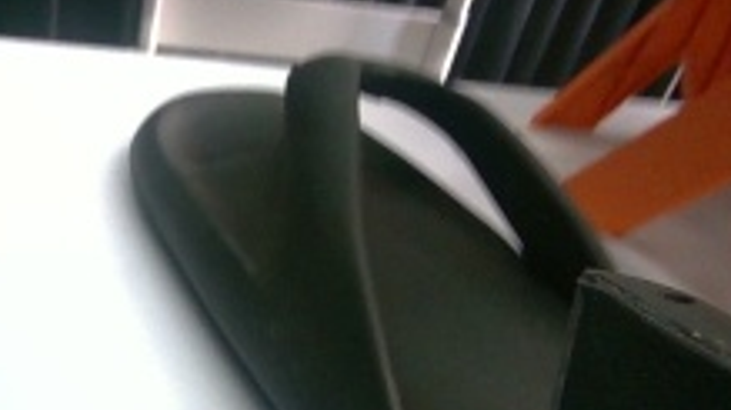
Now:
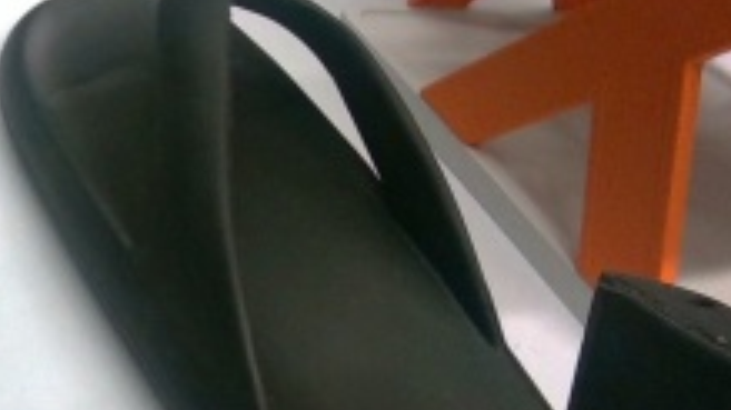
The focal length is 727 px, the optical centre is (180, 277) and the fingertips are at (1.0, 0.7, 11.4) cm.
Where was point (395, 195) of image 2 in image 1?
[538, 250]
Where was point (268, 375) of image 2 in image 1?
[404, 391]
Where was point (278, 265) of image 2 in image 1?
[412, 314]
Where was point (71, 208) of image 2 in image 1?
[197, 249]
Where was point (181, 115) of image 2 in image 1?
[308, 155]
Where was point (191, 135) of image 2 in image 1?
[319, 170]
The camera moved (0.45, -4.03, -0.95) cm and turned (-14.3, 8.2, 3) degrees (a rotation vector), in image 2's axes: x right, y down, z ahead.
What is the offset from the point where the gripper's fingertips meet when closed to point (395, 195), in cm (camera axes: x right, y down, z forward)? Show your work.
Match in image 1: (538, 250)
Lens distortion: small
With the camera's turn undone = (538, 250) rotated by (14.3, -8.2, -3) degrees = (422, 53)
Parallax in y = 53 - 195 = -142 px
Pixels from centre = 53 - 277 = -224 px
Depth = (focal length · move down - pixels from centre · move ahead) / parallax = (727 · (-4.03) - (-224) · (-0.95)) / (-142) = (-2929.81 - 212.8) / (-142) = -3142.61 / (-142) = 22.1 cm
Right of the camera = (x - centre x) · depth / focal length = (395 - 180) · 22.1 / 727 = 6.5 cm
Down from the camera = (y - centre y) · depth / focal length = (195 - 277) · 22.1 / 727 = -2.5 cm
From the fingertips = (right, down, depth) - fingertips = (6.5, -2.5, 22.1) - (1.0, 0.7, 11.4) = (5.5, -3.2, 10.7) cm
Would the fingertips close on that exact spot? no
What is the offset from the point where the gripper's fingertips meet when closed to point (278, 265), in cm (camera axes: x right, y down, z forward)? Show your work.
Match in image 1: (412, 314)
Lens distortion: small
With the camera's turn undone = (412, 314) rotated by (14.3, -8.2, -3) degrees = (302, 123)
Parallax in y = 123 - 265 = -142 px
Pixels from centre = 123 - 277 = -154 px
Depth = (focal length · move down - pixels from centre · move ahead) / parallax = (727 · (-4.03) - (-154) · (-0.95)) / (-142) = (-2929.81 - 146.3) / (-142) = -3076.11 / (-142) = 21.7 cm
Right of the camera = (x - centre x) · depth / focal length = (278 - 180) · 21.7 / 727 = 2.9 cm
Down from the camera = (y - centre y) · depth / focal length = (265 - 277) · 21.7 / 727 = -0.4 cm
From the fingertips = (right, down, depth) - fingertips = (2.9, -0.4, 21.7) - (1.0, 0.7, 11.4) = (1.9, -1.1, 10.3) cm
Would the fingertips close on that exact spot? no
